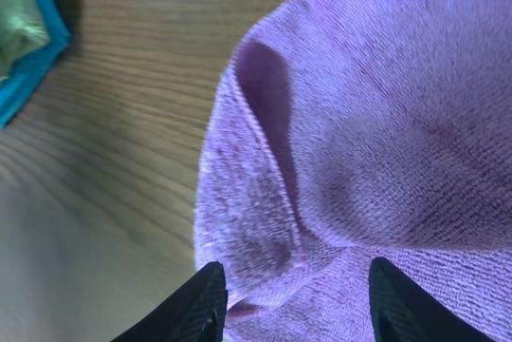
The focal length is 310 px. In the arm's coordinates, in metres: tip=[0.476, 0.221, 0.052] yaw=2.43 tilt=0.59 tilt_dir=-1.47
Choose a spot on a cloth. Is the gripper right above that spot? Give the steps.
Cloth: pixel (400, 145)
Going straight down, the gripper lands at: (337, 245)
Offset right in the image ≈ 0.025 m
Offset up in the image ≈ 0.044 m
Image right, in the arm's axes = (cos(yaw), sin(yaw)) = (cos(2.43), sin(2.43)) = (-0.757, 0.653)
Image up, in the arm's axes = (-sin(yaw), cos(yaw)) = (-0.653, -0.757)
Move = offset right × image right + offset up × image up = 0.025 × (-0.757, 0.653) + 0.044 × (-0.653, -0.757) = (-0.048, -0.017) m
New position = tip + move = (0.476, 0.221) + (-0.048, -0.017) = (0.428, 0.204) m
Distance to move = √((-0.048)² + (-0.017)²) = 0.051 m
Lined up (within 0.02 m)? 0.051 ≥ 0.02, so no
